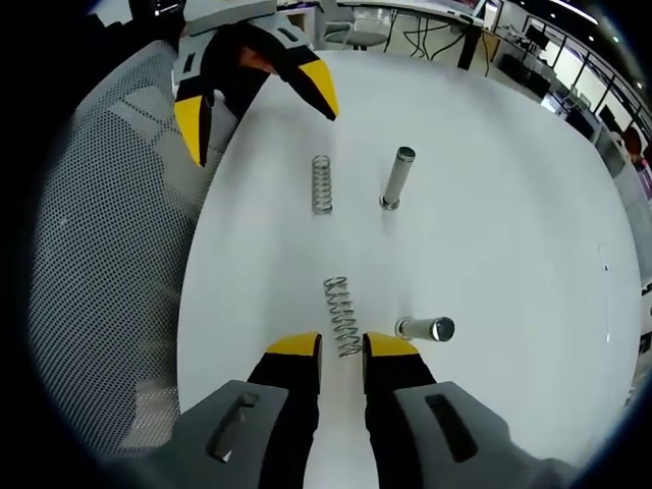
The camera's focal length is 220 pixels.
1. Pixel (x=420, y=162): less than 10 cm from camera?
No.
2. Pixel (x=319, y=318): less than 32 cm from camera?
Yes.
3. Pixel (x=426, y=100): less than 20 cm from camera?
No.
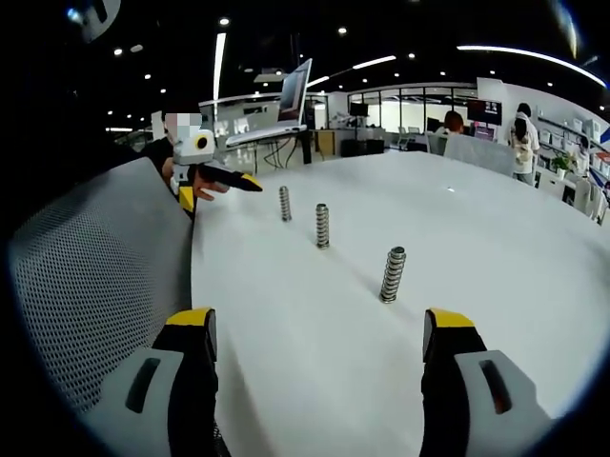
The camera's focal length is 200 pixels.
4. Pixel (x=233, y=128): less than 200 cm from camera?
No.
5. Pixel (x=279, y=324): less than 8 cm from camera?
No.
6. Pixel (x=176, y=158): less than 40 cm from camera?
Yes.
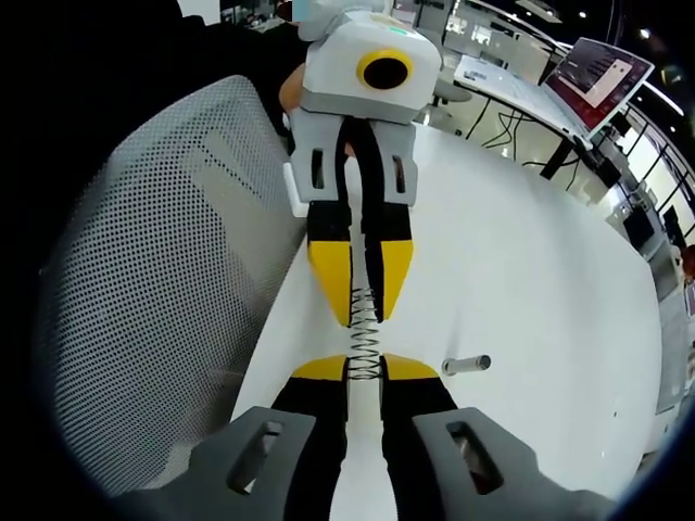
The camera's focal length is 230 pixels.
7. Pixel (x=521, y=270): less than 20 cm from camera?
No.
8. Pixel (x=458, y=97): less than 300 cm from camera?
Yes.
9. Pixel (x=492, y=139): less than 80 cm from camera?
No.
